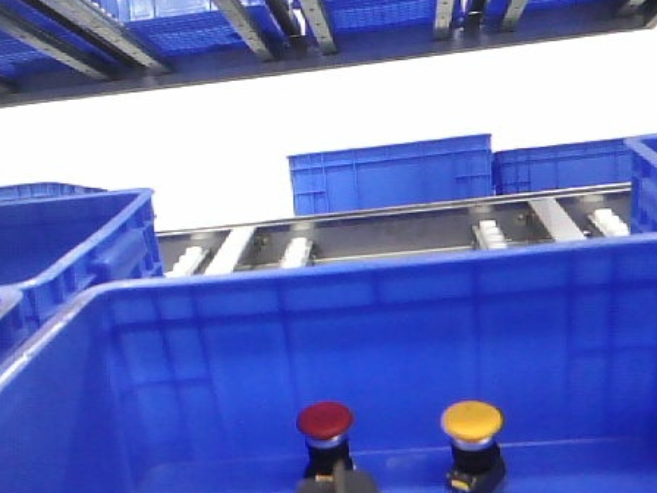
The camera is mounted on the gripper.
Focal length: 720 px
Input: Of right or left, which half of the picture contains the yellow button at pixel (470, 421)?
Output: Right.
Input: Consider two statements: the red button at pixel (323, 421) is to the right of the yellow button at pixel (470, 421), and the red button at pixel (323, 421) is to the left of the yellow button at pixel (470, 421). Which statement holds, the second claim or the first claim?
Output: The second claim.
